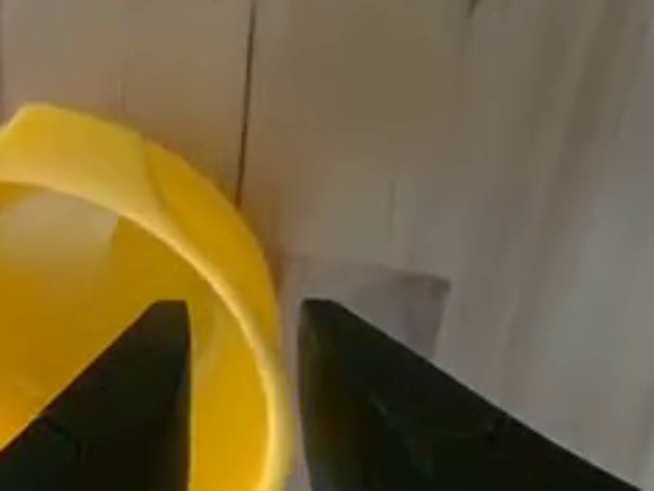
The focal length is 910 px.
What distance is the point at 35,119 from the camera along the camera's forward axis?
13.5cm

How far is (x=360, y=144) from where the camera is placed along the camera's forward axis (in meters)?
0.145

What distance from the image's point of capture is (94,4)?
136 millimetres

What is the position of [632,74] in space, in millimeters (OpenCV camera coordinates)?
(44, -25, 141)

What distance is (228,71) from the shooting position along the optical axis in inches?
5.52

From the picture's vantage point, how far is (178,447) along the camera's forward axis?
0.080 m

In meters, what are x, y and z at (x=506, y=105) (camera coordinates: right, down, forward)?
(0.026, -0.021, 0.142)

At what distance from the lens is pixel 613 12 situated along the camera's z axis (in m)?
0.137

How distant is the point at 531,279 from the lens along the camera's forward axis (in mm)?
154

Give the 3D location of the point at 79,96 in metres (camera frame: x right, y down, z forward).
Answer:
(-0.040, -0.024, 0.142)

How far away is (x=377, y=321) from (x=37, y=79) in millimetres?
69

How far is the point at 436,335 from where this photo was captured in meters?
0.158

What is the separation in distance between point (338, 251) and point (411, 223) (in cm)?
1.3

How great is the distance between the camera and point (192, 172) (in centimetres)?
14.0
